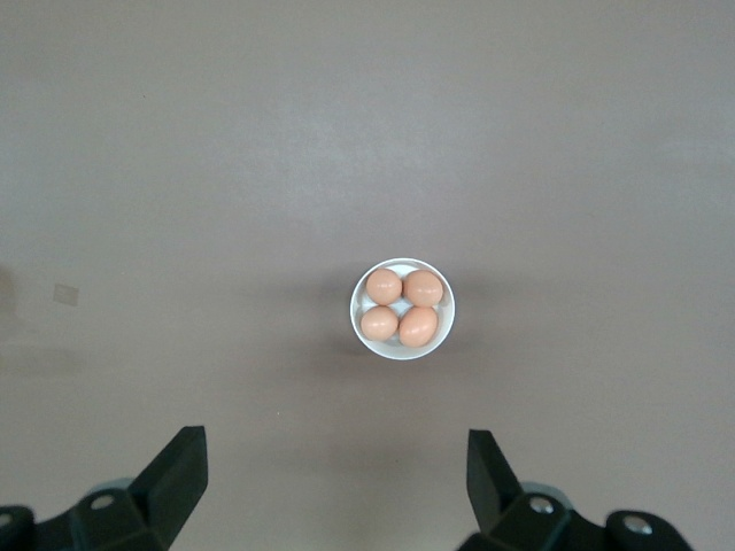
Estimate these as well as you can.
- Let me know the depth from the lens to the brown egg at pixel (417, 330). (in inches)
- Approx. 20.0 inches.
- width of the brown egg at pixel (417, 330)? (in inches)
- Approx. 1.7 inches.
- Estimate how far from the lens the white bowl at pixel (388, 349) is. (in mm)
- Approx. 525 millimetres.
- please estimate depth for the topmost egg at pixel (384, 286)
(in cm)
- Approx. 50.1 centimetres.
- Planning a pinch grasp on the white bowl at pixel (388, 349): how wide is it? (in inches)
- Approx. 4.8 inches.
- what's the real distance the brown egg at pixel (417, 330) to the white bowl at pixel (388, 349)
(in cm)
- Approx. 4.4 centimetres.
